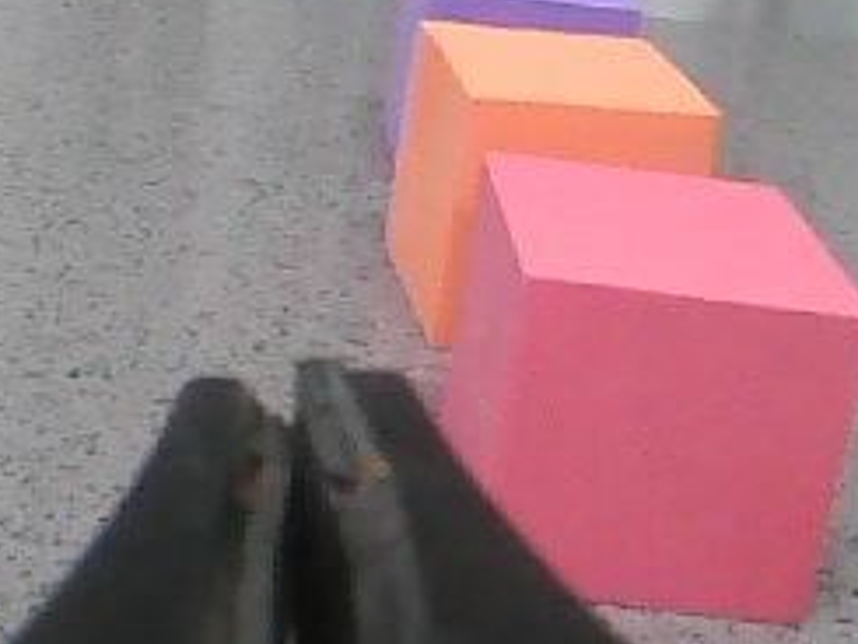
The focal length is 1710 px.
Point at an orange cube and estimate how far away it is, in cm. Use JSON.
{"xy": [499, 89], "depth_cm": 37.8}
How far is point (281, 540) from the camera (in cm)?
10.6
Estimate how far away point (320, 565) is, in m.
0.105
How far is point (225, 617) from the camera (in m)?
0.086
